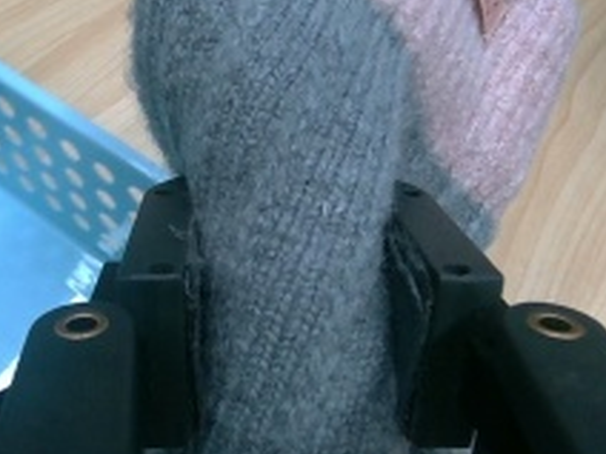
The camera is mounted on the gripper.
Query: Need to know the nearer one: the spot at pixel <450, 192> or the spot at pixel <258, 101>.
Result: The spot at pixel <258, 101>.
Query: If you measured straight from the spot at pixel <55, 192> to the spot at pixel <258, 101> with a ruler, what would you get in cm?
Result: 17.7 centimeters.
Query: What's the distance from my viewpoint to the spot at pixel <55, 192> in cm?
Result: 24.2 centimeters.
